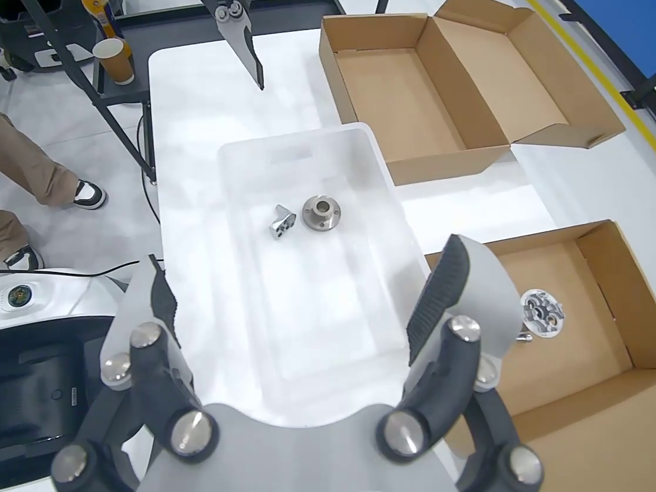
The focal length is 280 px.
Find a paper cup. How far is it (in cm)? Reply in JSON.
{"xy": [108, 50], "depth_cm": 66.9}
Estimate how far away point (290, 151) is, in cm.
38.4
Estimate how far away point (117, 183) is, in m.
1.013
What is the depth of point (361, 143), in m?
0.375
